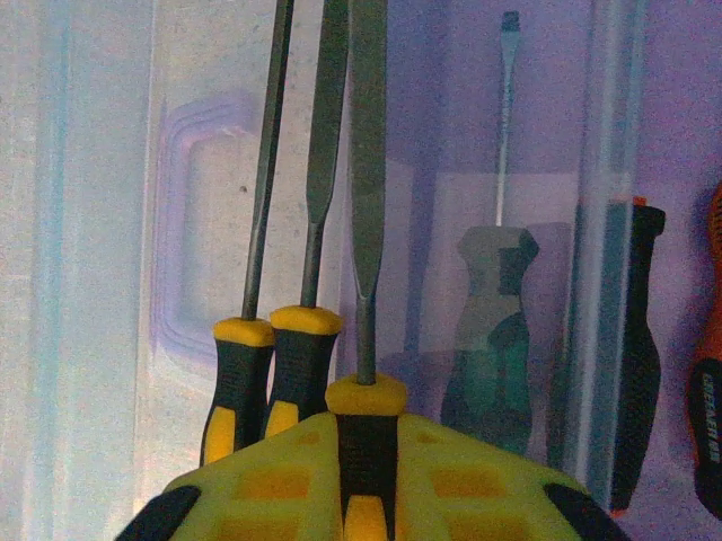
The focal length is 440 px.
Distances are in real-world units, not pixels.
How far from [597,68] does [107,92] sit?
0.823 feet

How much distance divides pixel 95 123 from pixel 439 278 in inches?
8.75

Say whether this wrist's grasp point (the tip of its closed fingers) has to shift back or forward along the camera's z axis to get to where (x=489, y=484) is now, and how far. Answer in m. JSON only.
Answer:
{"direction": "back", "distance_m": 0.023}

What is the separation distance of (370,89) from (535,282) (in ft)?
0.327

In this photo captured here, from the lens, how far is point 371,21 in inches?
3.44

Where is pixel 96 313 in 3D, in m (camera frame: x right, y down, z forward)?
(-0.155, 0.023, 0.256)

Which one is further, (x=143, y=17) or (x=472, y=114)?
(x=143, y=17)

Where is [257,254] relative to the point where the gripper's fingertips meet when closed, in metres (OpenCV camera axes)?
(-0.029, -0.040, 0.023)

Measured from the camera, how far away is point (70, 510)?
0.265m

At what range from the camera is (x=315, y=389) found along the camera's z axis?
4.06 inches

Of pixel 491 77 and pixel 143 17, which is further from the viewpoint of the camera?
pixel 143 17

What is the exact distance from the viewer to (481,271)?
0.149 m

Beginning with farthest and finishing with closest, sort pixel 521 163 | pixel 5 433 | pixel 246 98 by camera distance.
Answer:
pixel 5 433
pixel 246 98
pixel 521 163

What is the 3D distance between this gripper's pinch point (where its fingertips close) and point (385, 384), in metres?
0.012

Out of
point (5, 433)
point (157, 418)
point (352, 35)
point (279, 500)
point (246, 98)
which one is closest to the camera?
point (279, 500)

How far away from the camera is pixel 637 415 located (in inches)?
5.04

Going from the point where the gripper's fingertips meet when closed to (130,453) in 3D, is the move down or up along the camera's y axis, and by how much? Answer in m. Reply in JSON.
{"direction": "down", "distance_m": 0.066}

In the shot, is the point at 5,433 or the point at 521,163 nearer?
the point at 521,163

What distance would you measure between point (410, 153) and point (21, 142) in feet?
0.862

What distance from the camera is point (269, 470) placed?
70 mm

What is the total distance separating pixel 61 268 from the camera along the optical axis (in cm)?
26.8

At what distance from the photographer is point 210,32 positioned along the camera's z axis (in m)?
0.222

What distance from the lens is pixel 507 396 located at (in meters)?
0.141

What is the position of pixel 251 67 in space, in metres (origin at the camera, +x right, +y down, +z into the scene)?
(-0.054, -0.101, 0.212)

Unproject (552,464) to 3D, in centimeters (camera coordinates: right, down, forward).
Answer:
(6.2, 6.2, 14.3)

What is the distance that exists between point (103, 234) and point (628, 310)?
0.262m

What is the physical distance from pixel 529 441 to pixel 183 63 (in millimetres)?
240
